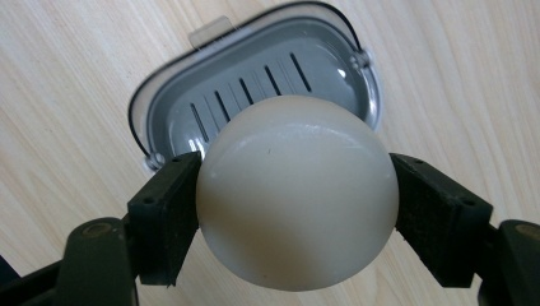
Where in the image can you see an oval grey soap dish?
[254, 83]

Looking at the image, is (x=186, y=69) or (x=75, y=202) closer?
(x=186, y=69)

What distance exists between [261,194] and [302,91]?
123 mm

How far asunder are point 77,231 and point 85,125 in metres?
0.16

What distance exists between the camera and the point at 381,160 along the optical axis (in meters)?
0.08

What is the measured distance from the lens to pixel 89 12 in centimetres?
17.3

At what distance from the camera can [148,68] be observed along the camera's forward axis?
182 millimetres

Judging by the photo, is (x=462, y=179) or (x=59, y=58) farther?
(x=462, y=179)

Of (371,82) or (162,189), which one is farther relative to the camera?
(371,82)

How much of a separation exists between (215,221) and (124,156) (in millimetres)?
147

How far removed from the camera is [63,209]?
207 millimetres

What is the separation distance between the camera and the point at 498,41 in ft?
0.60

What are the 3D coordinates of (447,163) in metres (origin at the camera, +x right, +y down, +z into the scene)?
(0.133, 0.007, 0.204)

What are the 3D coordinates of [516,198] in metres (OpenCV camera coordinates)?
(0.191, 0.034, 0.212)

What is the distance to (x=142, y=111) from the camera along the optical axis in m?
0.18

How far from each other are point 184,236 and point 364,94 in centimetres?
15.2

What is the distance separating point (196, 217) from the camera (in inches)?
3.55

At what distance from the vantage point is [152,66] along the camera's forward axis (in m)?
0.18
